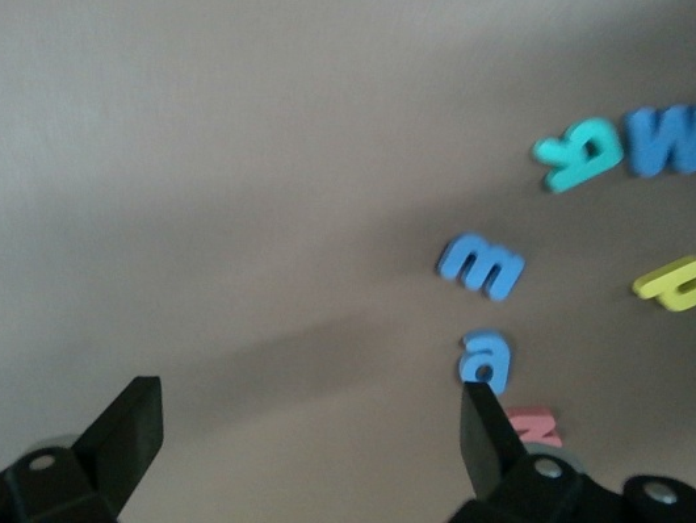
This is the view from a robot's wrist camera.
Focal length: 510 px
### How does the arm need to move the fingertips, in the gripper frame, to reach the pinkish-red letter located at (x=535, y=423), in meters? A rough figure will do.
Right by 0.11 metres; down by 0.06 metres; forward by 0.10 metres

